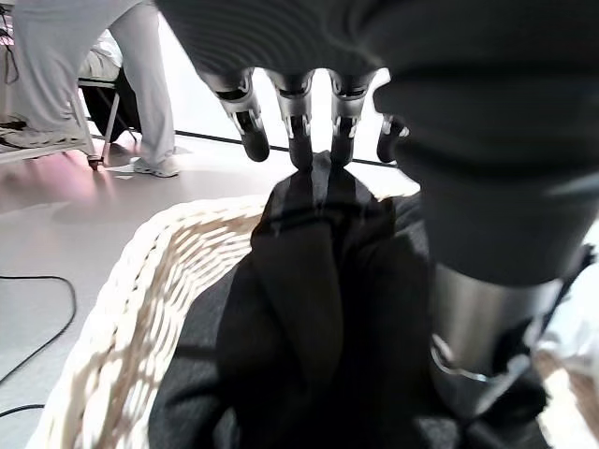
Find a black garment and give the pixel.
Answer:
(318, 310)

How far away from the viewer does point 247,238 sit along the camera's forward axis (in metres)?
0.241

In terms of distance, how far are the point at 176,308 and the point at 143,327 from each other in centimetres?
3.9

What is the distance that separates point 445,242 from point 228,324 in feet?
0.245

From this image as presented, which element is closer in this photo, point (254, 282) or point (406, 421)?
point (406, 421)

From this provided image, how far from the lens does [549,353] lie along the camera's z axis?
20.4cm

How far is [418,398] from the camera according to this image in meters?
0.086

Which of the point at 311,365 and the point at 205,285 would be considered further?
the point at 205,285

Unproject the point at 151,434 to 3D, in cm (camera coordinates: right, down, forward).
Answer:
(-4.4, 5.4, 8.3)

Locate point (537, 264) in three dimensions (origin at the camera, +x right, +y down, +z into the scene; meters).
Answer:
(0.045, 0.005, 0.058)

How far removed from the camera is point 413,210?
126 mm

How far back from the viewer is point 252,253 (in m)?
0.123

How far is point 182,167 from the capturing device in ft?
4.845

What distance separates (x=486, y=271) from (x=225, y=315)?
0.270ft

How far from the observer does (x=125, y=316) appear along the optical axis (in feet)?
0.434

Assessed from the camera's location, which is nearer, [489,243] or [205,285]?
[489,243]

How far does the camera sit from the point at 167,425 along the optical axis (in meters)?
0.083

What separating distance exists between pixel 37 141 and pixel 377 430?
4.642 ft
